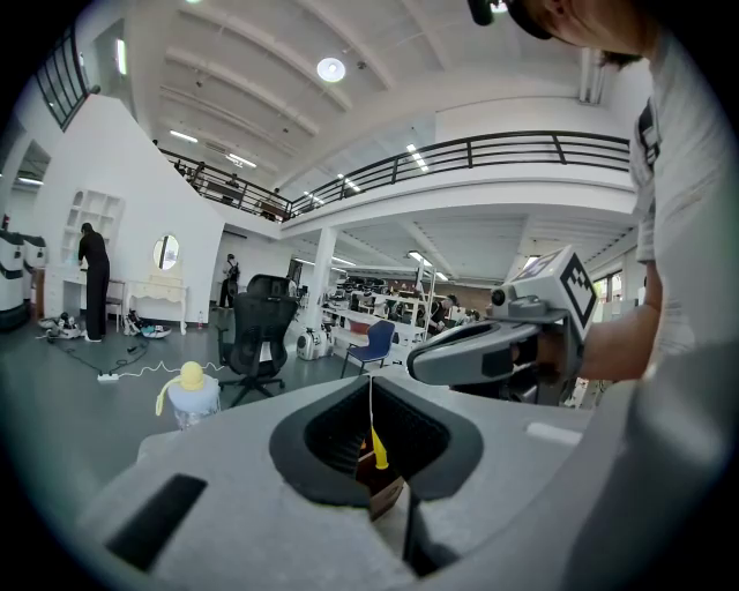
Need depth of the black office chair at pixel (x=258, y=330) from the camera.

1220 mm.

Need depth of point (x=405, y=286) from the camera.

3055 mm.

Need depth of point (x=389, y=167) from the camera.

2854 mm.

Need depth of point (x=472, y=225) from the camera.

2824 mm.

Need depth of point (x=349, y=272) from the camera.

3479 mm.

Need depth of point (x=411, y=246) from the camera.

4461 mm.

